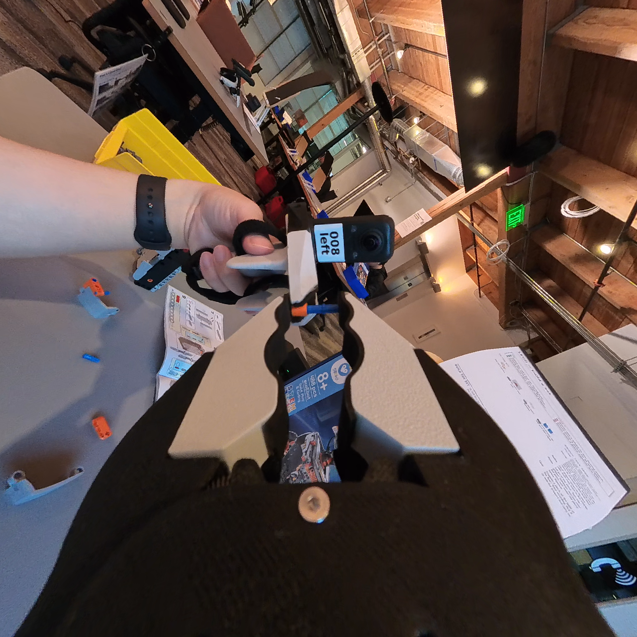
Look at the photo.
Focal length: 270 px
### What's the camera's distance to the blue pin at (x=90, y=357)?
12 inches

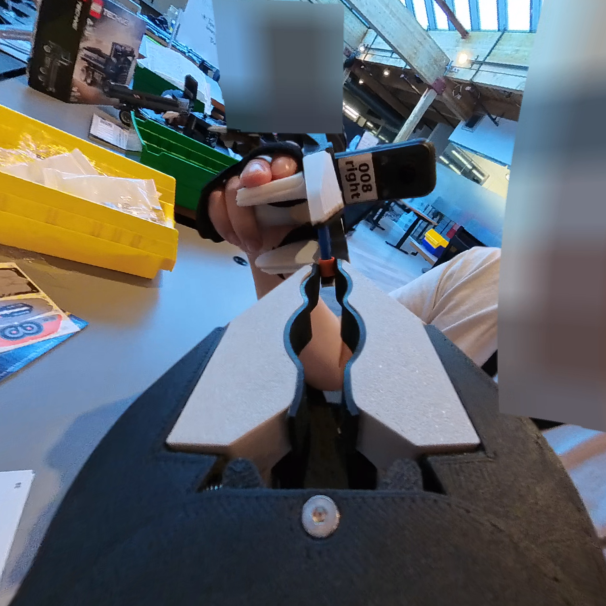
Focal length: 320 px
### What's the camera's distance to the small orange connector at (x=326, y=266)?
5 inches

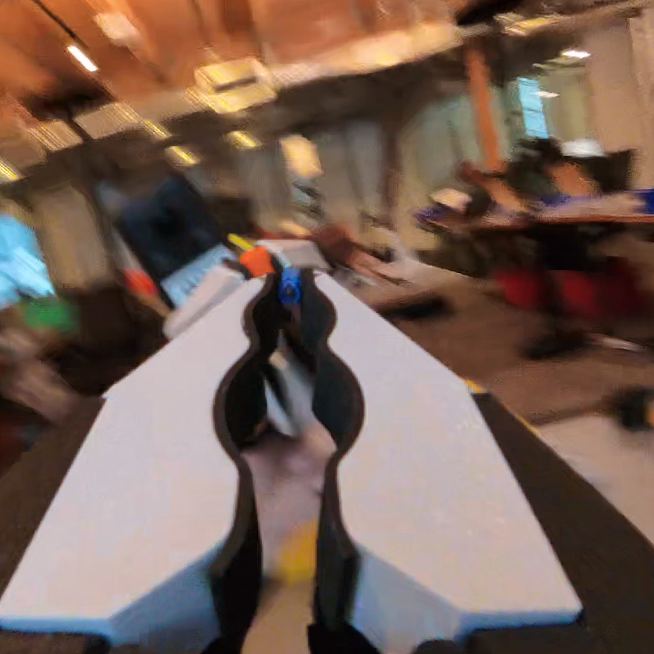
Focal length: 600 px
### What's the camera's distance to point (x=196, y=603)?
3 inches

